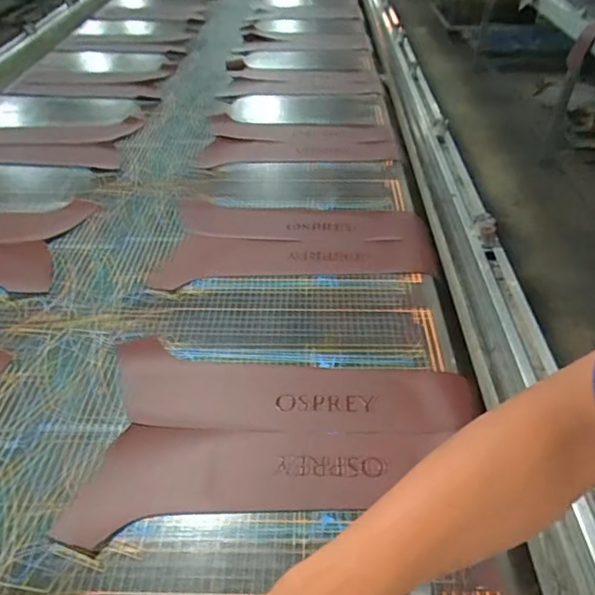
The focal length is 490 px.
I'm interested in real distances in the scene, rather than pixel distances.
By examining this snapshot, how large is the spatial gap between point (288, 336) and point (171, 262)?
10.59 inches

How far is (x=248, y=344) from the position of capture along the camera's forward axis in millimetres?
700

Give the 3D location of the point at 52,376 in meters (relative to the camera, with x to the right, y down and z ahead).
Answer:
(-0.331, 0.107, 0.668)

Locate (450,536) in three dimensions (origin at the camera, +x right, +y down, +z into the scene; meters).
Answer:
(0.095, 0.149, 0.305)

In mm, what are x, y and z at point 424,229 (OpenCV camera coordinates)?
(241, -128, 927)

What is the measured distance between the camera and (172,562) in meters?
0.493

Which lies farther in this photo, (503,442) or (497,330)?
(497,330)

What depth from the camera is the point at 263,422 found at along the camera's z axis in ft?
1.993

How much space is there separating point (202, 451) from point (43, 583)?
194 mm

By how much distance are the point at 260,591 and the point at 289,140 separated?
977 millimetres

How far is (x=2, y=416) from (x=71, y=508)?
6.98 inches

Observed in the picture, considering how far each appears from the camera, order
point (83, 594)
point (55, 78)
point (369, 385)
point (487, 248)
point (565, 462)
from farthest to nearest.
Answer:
point (55, 78), point (487, 248), point (369, 385), point (83, 594), point (565, 462)

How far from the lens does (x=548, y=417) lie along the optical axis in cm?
31.2

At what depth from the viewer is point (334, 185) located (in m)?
1.029

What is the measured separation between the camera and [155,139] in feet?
3.798

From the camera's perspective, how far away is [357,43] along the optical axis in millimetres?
1954

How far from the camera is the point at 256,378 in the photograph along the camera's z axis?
648 mm

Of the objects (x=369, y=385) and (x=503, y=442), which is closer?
(x=503, y=442)

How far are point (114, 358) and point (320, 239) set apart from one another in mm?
394

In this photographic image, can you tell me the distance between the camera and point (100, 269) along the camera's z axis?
0.825m

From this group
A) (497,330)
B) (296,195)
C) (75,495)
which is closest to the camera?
(75,495)

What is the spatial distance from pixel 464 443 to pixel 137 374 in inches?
17.96
